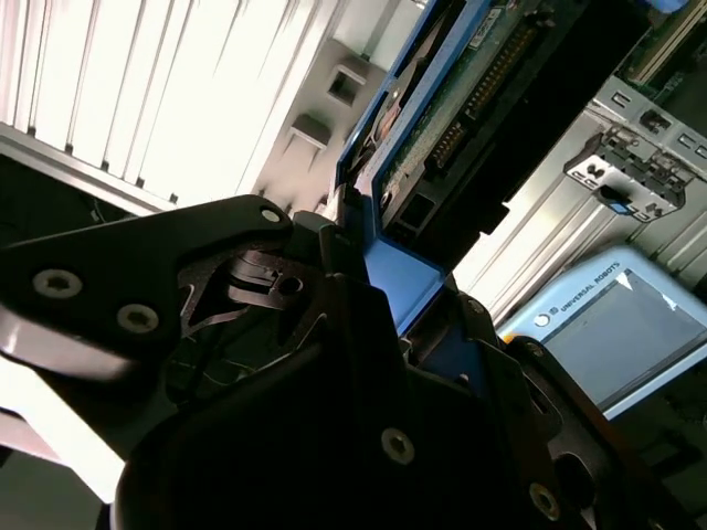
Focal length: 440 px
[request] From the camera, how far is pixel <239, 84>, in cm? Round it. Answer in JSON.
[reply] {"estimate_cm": 43}
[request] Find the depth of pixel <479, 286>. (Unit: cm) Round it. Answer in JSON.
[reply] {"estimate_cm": 54}
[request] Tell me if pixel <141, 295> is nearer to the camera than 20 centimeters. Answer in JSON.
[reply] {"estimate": true}
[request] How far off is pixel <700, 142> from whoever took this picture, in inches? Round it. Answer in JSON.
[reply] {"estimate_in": 11}
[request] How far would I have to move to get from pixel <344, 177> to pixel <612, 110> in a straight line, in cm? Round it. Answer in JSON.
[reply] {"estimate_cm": 18}
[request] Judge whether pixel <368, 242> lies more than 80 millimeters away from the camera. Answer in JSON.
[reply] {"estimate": true}
